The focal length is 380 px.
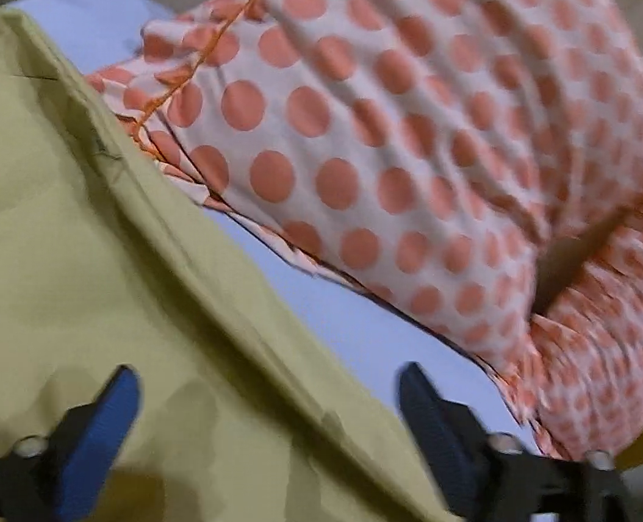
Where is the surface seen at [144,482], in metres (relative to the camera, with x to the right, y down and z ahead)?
(-0.064, 0.084, 0.110)

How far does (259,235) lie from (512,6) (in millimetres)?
260

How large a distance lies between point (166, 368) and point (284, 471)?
7.1 centimetres

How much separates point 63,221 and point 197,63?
0.449ft

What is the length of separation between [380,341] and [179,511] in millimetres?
177

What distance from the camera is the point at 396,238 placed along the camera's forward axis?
9.59 inches

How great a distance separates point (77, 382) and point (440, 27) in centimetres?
29.2

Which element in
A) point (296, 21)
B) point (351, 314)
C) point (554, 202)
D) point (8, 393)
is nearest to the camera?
point (8, 393)

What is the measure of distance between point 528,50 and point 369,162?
0.173 meters

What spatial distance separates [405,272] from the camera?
0.257 meters

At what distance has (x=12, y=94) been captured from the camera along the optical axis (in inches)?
5.11

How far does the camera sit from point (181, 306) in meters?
0.155

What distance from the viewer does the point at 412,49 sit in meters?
0.218

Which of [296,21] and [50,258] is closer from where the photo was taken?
[50,258]

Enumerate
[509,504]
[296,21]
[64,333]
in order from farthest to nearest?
[296,21], [64,333], [509,504]

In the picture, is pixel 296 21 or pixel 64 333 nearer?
pixel 64 333

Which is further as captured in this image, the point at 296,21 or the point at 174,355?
the point at 296,21

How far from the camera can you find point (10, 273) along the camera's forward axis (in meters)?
0.105

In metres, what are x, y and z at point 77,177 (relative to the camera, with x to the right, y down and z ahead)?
(-0.111, -0.040, 0.143)

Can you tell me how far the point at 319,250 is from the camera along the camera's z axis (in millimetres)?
237

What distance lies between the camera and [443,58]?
0.735 ft

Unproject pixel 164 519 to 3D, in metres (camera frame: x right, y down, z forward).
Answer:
(-0.056, 0.098, 0.107)

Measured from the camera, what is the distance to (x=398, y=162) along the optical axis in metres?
0.227
